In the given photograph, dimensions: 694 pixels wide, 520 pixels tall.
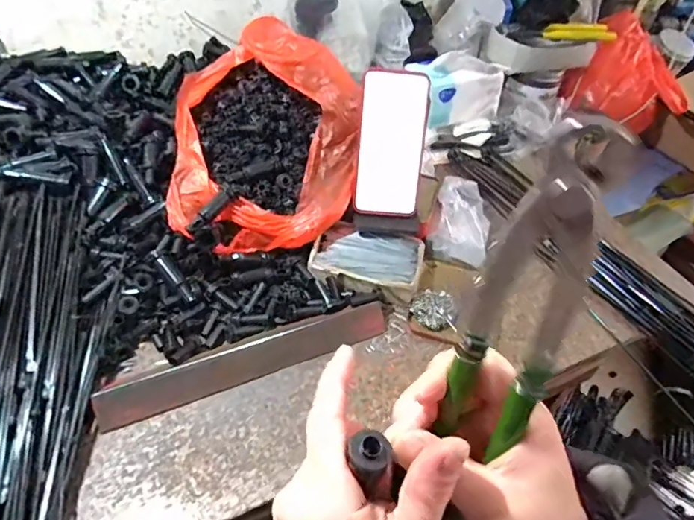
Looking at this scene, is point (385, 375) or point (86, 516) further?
point (385, 375)

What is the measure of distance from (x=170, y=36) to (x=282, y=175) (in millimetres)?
356

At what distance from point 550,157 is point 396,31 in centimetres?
34.1

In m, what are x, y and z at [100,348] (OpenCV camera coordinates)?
(-0.237, 0.085, 0.465)

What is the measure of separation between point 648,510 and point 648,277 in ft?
1.639

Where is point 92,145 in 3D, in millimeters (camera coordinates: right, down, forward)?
(-298, -135, 568)

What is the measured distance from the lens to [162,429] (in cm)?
43.6

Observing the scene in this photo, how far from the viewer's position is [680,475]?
1198 millimetres

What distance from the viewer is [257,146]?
22.87 inches

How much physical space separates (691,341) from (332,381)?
51.2cm

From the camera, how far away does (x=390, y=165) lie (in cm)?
56.4

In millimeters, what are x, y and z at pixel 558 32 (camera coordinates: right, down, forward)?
(371, -399, 807)

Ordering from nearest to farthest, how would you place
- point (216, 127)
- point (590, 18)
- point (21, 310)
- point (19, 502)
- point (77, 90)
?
point (19, 502), point (21, 310), point (216, 127), point (77, 90), point (590, 18)

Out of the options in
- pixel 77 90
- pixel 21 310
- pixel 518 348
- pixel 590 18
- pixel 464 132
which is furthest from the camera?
pixel 590 18

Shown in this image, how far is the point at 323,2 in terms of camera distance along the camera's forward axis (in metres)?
0.671

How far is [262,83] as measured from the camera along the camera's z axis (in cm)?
60.1

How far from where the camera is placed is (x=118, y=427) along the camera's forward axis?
17.12 inches

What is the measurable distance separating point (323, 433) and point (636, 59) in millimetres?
946

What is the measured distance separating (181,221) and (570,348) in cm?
46.4

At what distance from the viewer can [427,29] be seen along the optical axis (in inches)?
32.11

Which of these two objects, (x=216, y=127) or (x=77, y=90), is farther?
(x=77, y=90)

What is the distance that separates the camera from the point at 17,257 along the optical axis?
47.5 cm
